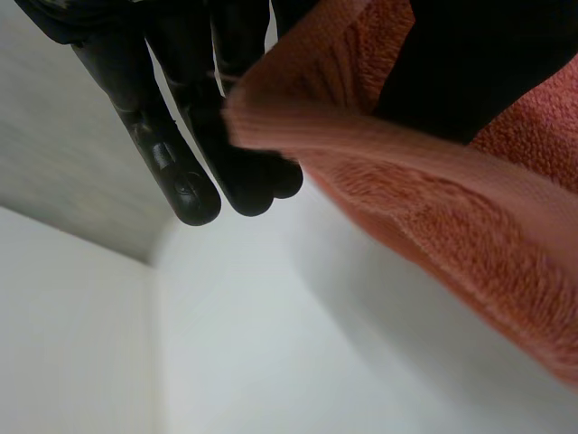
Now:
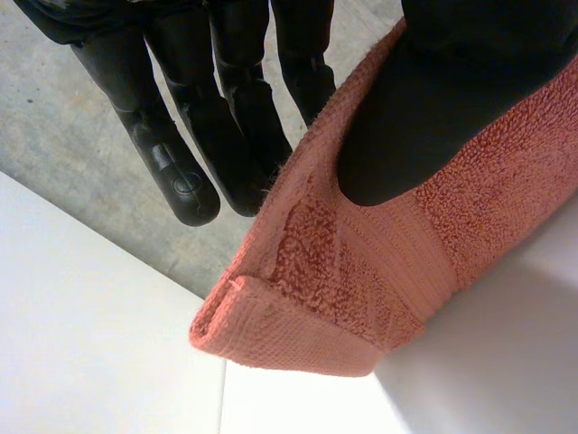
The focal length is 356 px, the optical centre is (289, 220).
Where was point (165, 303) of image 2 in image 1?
[80, 263]
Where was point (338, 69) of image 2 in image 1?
hidden
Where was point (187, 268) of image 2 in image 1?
[98, 224]
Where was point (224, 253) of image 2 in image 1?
[136, 205]
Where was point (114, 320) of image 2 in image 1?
[25, 288]
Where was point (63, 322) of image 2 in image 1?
out of view
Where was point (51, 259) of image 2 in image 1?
out of view
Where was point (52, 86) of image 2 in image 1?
out of view
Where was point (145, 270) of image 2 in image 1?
[50, 232]
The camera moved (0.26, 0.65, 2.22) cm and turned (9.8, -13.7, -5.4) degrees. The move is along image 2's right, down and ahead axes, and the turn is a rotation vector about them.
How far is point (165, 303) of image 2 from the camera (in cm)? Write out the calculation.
In image 1: (80, 263)
Lens distortion: small
With the camera's turn undone = (80, 263) rotated by (-9.8, 13.7, 5.4) degrees = (172, 304)
Parallax in x = 172 - 165 = 7 px, too small to triangulate
Estimated depth: about 58.3 cm
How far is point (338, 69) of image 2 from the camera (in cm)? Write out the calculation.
In image 1: hidden, so can't triangulate
Estimated depth: about 60.1 cm
